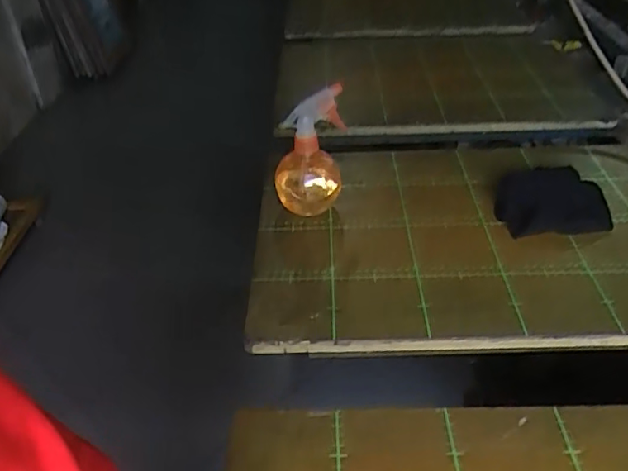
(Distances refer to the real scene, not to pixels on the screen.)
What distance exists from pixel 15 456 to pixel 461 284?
0.512 metres

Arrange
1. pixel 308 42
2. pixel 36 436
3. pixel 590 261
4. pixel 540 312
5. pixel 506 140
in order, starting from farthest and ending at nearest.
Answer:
pixel 308 42 > pixel 506 140 > pixel 590 261 > pixel 540 312 > pixel 36 436

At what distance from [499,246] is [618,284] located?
0.137 meters

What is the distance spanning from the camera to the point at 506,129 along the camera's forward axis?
981 millimetres

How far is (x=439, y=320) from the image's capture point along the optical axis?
0.666 m

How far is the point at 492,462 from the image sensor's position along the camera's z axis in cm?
50.0

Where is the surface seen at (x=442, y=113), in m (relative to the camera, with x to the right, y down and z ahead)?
(0.223, -0.211, 1.006)

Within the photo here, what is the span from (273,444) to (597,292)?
0.393 meters

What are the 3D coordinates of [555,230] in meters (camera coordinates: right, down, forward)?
(0.298, -0.006, 0.717)

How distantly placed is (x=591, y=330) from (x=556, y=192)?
0.635 feet

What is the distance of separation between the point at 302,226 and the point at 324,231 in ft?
0.099

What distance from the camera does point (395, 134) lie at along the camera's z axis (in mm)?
979

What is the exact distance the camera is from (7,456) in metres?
0.261

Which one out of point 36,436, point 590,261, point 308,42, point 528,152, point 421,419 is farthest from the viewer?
point 308,42

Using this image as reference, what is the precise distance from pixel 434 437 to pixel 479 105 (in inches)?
28.28

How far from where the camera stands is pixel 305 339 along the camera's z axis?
0.614m

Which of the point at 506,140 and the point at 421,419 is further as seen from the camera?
the point at 506,140

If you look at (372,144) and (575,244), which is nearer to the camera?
(575,244)

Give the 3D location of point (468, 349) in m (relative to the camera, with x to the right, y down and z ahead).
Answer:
(0.167, 0.124, 0.629)

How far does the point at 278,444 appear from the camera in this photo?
0.523 metres

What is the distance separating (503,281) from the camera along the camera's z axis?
2.220ft

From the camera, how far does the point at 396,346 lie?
2.039ft

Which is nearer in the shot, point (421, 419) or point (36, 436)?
point (36, 436)
